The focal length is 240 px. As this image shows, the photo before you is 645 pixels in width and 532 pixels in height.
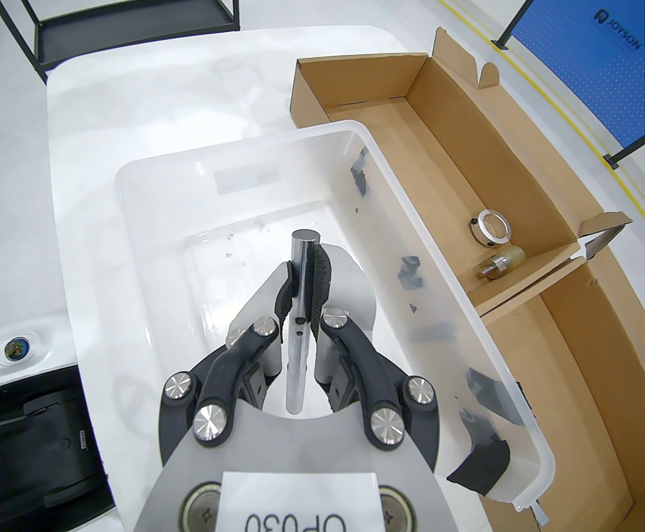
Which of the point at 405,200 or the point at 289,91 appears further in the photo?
the point at 289,91

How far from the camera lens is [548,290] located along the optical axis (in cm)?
28.0

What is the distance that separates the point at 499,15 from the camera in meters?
1.890

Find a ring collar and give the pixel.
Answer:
[494,225]

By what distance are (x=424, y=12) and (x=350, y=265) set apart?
3050 millimetres

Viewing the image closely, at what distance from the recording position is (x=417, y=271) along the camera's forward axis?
19.9 cm

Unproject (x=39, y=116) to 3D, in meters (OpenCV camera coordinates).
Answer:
(-1.220, -0.673, 1.046)

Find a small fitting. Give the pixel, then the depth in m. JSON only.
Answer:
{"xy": [499, 263], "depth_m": 0.275}

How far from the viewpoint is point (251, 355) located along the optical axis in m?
0.078

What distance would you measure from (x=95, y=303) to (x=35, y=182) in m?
1.187

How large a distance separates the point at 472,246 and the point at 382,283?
0.151 meters

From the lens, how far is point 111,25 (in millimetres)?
834

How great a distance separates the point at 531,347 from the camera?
266mm

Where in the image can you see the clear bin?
(403, 201)

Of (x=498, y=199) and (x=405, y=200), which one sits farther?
(x=498, y=199)

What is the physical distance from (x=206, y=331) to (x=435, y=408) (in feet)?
0.674

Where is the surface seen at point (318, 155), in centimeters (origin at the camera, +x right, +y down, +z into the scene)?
(1.1, -9.9, 22.9)

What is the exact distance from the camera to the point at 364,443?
57 millimetres

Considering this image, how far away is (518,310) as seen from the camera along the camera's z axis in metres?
0.281

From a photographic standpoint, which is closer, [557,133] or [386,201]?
[386,201]
